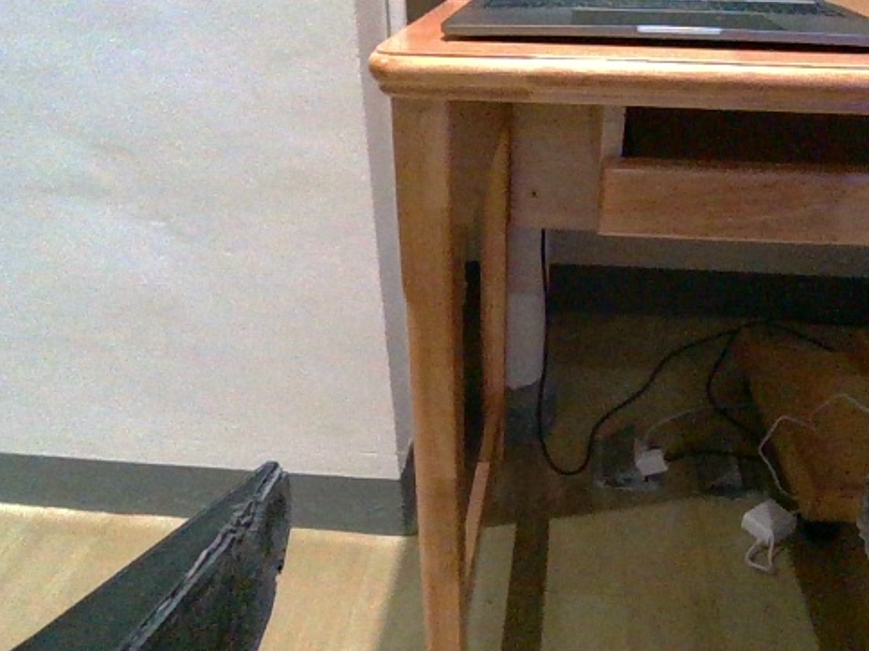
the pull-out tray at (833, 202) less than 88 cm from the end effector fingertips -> yes
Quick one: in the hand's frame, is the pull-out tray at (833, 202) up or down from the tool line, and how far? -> 7.3 cm down
